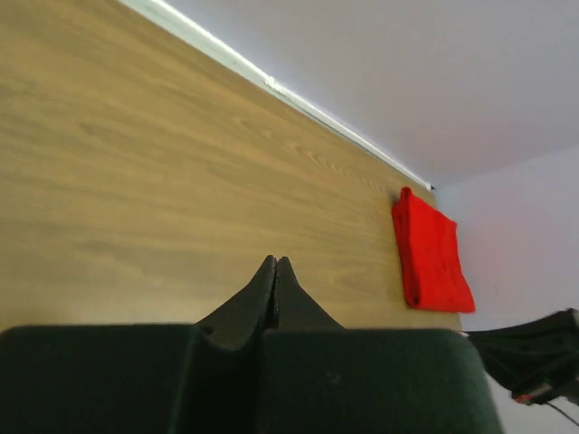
The surface at (45, 178) sits deeper in the scene than the surface at (304, 415), by 0.209 m.
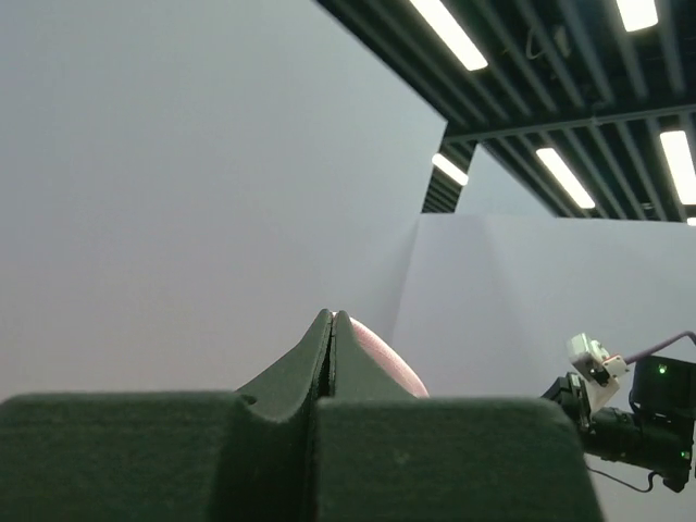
The surface at (465, 322) sits deeper in the scene than the surface at (239, 24), by 0.272 m.
